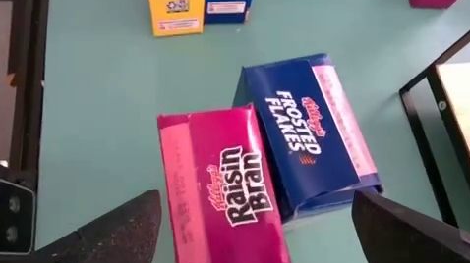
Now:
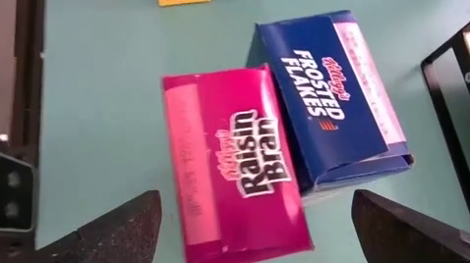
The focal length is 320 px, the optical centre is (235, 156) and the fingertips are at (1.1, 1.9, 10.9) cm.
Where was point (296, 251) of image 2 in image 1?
out of view
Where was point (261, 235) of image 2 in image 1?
[246, 260]
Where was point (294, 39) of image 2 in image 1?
[277, 81]
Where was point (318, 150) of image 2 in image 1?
[297, 182]
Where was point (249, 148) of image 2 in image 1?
[235, 181]
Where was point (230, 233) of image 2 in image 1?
[219, 258]
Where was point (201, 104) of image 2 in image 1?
[192, 141]
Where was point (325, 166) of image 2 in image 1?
[304, 196]
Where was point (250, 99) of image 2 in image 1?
[237, 136]
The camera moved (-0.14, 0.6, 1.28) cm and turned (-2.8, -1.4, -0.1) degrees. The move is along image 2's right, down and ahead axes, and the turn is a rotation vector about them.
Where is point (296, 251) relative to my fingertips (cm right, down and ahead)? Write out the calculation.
Same point in image 1: out of view, so can't triangulate
Estimated depth ≈ 10.1 cm
Right of the camera = (x - centre x) · depth / focal length = (296 - 235) · 10.1 / 320 = 1.9 cm
Down from the camera = (y - centre y) · depth / focal length = (251 - 156) · 10.1 / 320 = 3.0 cm
Offset = (right, down, depth) - fingertips = (1.9, 3.0, 10.1) - (1.1, 1.9, 10.9) = (0.8, 1.1, -0.8) cm
Between the fingers? yes
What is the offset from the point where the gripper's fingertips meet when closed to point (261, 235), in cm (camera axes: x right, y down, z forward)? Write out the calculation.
Same point in image 1: (246, 260)
Lens distortion: small
Corrected for the turn = (246, 260) rotated by (2.8, 1.4, 0.1) degrees = (253, 243)
Disparity in x = 253 - 261 = -8 px, too small to triangulate
Estimated depth ≈ 9.9 cm
Right of the camera = (x - centre x) · depth / focal length = (261 - 235) · 9.9 / 320 = 0.8 cm
Down from the camera = (y - centre y) · depth / focal length = (235 - 156) · 9.9 / 320 = 2.4 cm
Offset = (right, down, depth) - fingertips = (0.8, 2.4, 9.9) - (1.1, 1.9, 10.9) = (-0.3, 0.5, -1.0) cm
Between the fingers? yes
